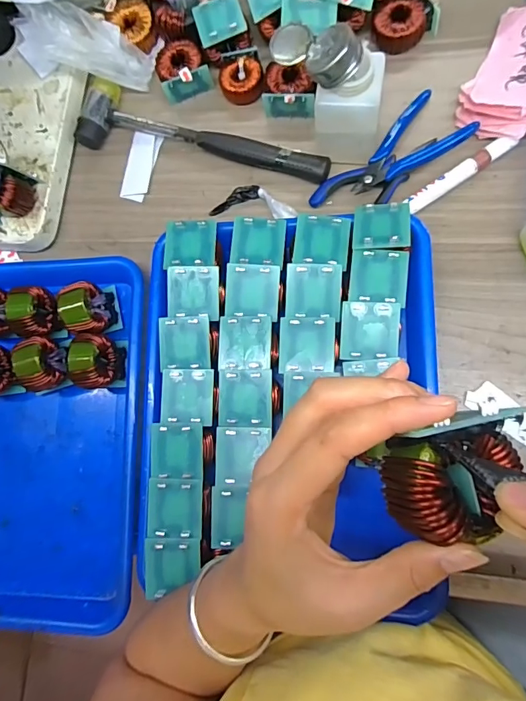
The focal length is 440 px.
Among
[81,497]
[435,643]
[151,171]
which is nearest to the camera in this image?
[435,643]

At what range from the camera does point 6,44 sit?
48.5cm

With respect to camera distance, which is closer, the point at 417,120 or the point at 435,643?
the point at 435,643

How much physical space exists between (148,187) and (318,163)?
178mm

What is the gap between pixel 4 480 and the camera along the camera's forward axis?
43.8cm

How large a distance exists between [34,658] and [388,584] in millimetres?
1418

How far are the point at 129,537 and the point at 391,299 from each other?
30.0cm

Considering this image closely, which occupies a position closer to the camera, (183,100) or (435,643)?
(435,643)

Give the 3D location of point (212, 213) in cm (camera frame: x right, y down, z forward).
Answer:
(-5.0, -13.7, 44.0)

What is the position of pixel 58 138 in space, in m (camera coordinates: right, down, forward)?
(-0.214, -0.221, 0.461)

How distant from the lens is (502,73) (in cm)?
40.4

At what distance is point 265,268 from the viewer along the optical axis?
36.7 cm

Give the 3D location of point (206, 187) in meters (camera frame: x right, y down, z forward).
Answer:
(-0.058, -0.168, 0.455)

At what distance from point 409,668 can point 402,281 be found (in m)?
0.263

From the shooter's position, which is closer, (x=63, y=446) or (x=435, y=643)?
(x=435, y=643)

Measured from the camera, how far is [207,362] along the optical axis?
37.4 cm

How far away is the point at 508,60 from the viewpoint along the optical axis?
0.405m

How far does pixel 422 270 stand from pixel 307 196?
13.6 cm

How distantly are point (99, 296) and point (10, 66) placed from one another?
0.292 meters

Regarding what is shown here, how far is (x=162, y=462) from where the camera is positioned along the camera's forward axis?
0.368m

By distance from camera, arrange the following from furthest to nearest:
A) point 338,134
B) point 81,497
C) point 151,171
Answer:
1. point 151,171
2. point 81,497
3. point 338,134

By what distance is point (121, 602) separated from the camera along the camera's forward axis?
0.373 metres

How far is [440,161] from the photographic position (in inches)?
16.06
